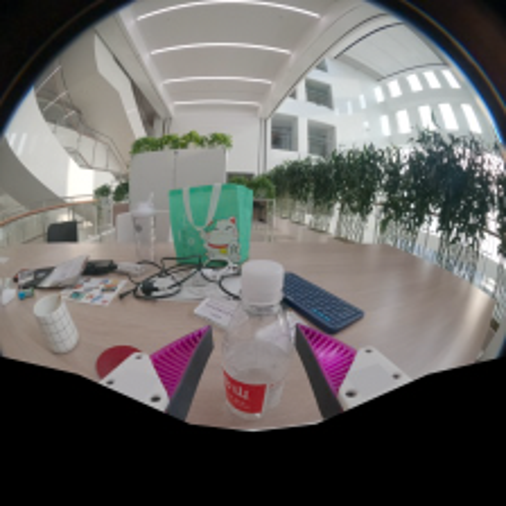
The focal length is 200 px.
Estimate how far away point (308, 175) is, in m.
3.473
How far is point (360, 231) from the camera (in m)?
2.584
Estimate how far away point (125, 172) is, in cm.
492.9
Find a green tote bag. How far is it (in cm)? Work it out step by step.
Position in the image: (213, 222)
Endpoints: (211, 186), (211, 258)
Span in pixels = 258 - 186 = 72 px
Real span ~ 21.9 cm
Distance from the camera = focal length * real span / span in pixels = 200 * 21.9 / 72 = 60.8 cm
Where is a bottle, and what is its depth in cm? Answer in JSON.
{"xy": [256, 353], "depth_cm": 12.1}
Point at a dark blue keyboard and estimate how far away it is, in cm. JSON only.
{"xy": [328, 312], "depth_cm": 36.1}
